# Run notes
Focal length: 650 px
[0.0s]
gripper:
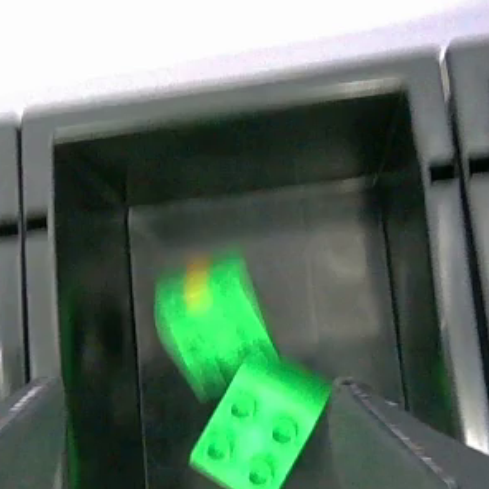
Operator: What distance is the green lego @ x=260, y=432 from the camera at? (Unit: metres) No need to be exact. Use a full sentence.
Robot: The green lego @ x=260, y=432 is at a depth of 0.22 m.
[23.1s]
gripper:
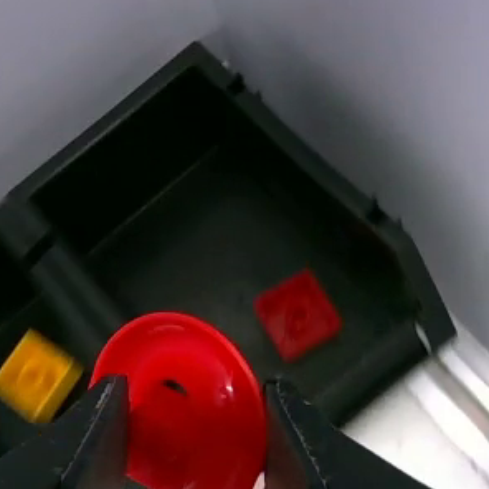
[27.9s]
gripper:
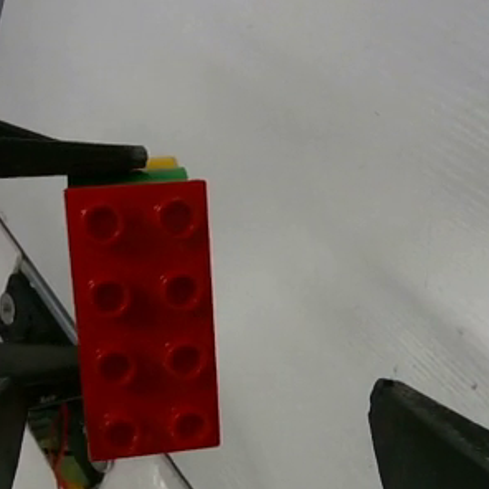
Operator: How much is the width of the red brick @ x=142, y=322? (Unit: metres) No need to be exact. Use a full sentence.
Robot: The estimated width of the red brick @ x=142, y=322 is 0.03 m.
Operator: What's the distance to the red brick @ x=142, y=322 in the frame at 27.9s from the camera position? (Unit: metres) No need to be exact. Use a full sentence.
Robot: The depth of the red brick @ x=142, y=322 in the frame at 27.9s is 0.15 m.
